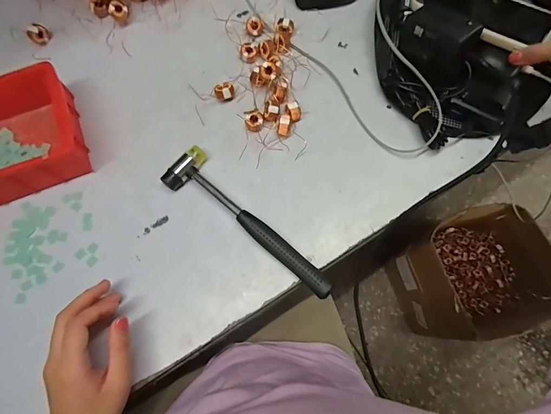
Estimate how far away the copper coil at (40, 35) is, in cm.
46.1
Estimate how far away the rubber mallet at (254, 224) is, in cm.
37.2
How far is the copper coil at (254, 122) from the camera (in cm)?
41.7
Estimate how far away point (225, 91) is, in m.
0.421
